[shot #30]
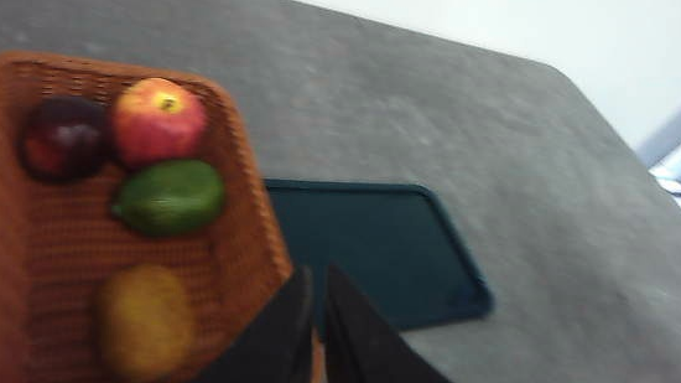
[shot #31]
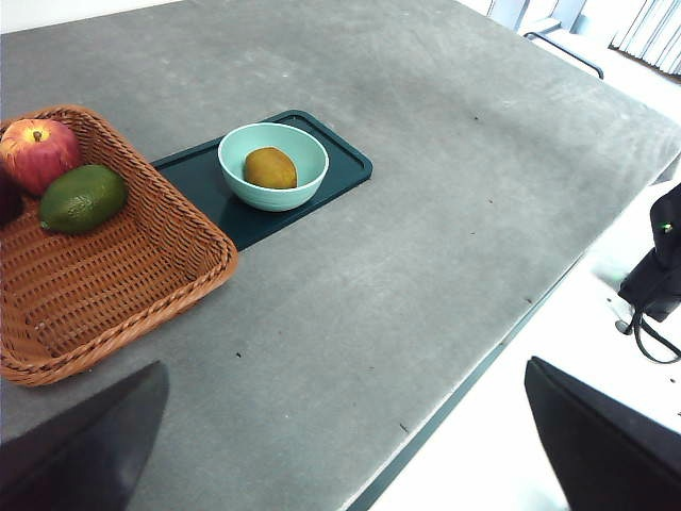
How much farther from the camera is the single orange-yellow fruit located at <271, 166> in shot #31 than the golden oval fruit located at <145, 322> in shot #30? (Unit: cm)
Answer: 20.8 centimetres
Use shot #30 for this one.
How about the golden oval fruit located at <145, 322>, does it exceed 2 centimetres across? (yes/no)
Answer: yes
